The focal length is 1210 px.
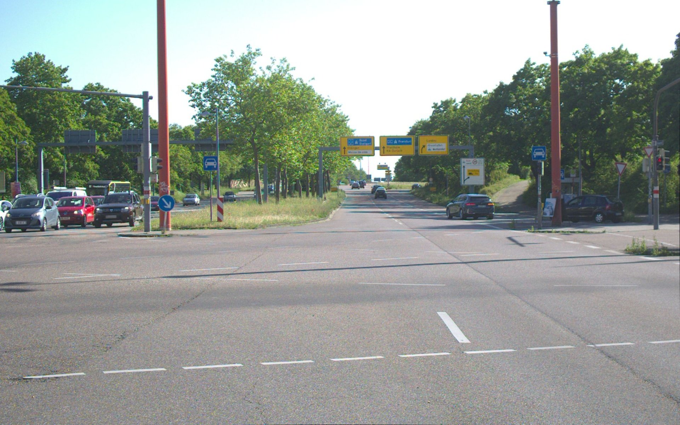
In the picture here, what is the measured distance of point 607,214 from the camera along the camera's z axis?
60.3m

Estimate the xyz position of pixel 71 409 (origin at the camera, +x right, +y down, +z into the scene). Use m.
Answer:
(-1.95, 1.46, 8.89)

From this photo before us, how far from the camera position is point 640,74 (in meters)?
72.1

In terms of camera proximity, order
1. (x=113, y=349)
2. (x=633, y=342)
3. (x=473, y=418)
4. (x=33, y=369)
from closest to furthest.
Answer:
(x=473, y=418)
(x=33, y=369)
(x=113, y=349)
(x=633, y=342)

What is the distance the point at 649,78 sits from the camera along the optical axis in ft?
236

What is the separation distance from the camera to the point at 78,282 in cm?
2050

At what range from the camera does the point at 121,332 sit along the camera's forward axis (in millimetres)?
13422

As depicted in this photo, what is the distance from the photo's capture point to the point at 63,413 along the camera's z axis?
864cm

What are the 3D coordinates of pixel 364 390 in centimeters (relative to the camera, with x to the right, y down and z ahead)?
(21, 145, 967)

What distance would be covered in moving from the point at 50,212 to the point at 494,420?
146 feet

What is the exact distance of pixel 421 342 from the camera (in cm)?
1257

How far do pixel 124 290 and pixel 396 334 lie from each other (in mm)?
7016

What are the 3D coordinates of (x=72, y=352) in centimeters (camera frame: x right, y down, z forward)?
(-259, 141, 1188)

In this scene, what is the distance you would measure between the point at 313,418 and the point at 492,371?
2.73 metres

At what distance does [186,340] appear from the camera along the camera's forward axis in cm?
1272

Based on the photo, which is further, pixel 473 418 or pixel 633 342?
pixel 633 342

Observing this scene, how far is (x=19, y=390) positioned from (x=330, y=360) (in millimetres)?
2992

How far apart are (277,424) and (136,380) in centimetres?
249

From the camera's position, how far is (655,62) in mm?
71783

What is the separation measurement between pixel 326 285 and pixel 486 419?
1146 cm

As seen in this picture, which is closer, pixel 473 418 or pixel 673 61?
pixel 473 418

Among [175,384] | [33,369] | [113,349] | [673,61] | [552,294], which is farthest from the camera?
[673,61]

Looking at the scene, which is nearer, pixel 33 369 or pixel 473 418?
pixel 473 418
